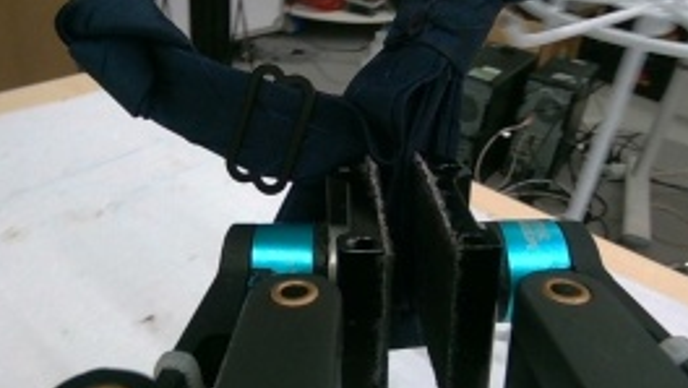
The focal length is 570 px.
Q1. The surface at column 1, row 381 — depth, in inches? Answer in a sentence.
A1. Measured from the camera, the surface at column 1, row 381 is 11 inches away.

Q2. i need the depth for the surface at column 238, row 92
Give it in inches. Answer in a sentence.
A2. Relative to the camera, the surface at column 238, row 92 sits at a depth of 5 inches.

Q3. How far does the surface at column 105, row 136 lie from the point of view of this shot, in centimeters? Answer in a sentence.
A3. Looking through the camera, the surface at column 105, row 136 is about 50 centimeters away.

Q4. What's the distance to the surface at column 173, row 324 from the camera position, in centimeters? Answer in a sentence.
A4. The surface at column 173, row 324 appears at a camera distance of 32 centimeters.

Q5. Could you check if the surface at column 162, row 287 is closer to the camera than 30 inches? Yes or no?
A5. Yes.

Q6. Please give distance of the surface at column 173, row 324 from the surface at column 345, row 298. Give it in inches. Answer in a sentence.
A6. As the crow flies, the surface at column 173, row 324 to the surface at column 345, row 298 is 10 inches.

